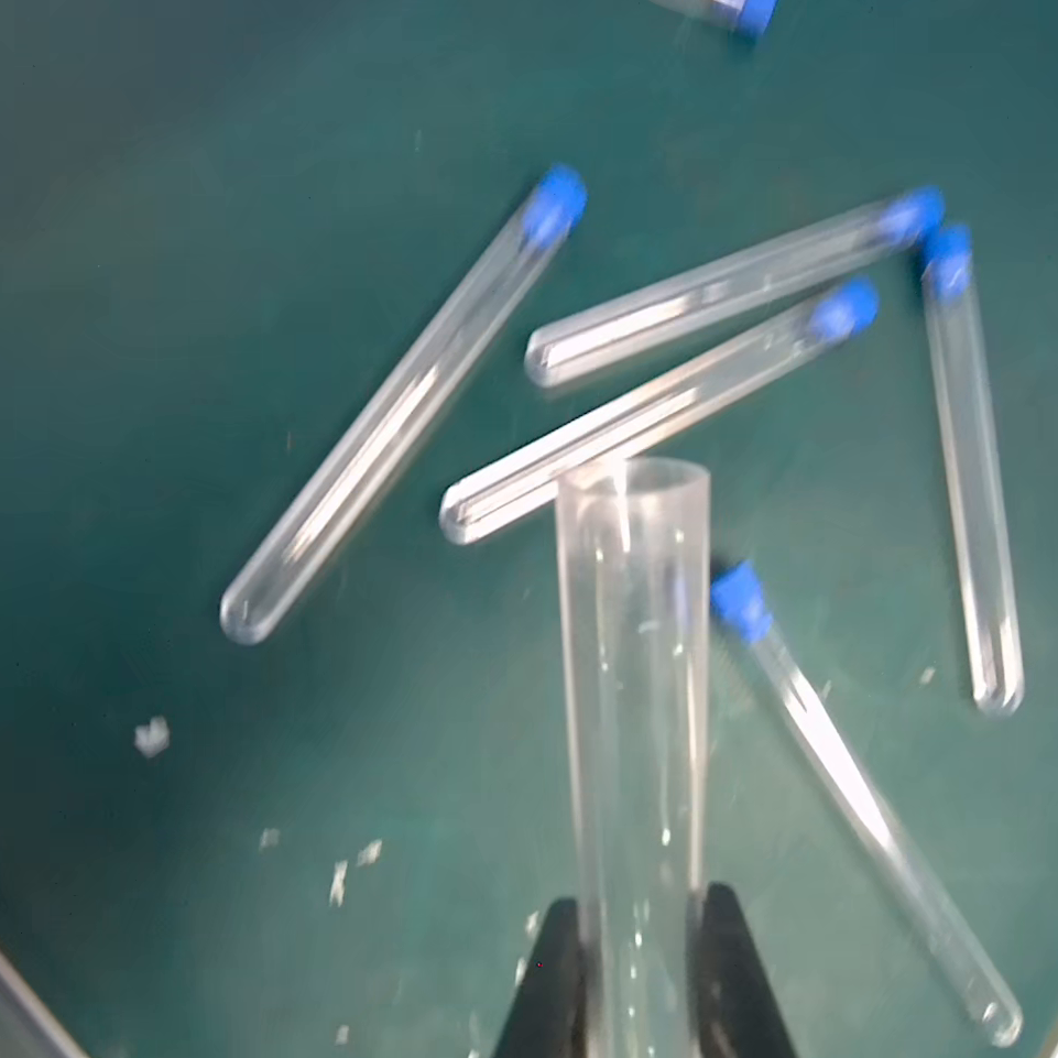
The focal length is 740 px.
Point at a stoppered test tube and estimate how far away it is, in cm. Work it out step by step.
Position in the image: (395, 420)
Edges: (230, 637), (579, 177)
Span in pixels = √((579 − 230)² + (637 − 177)²) = 577 px
Physical span ≈ 16.3 cm
Depth = focal length × physical span ÷ span in pixels = 740 × 16.3 ÷ 577 = 20.9 cm
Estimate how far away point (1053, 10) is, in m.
0.312
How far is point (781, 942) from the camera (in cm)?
22.2
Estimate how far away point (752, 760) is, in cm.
22.8
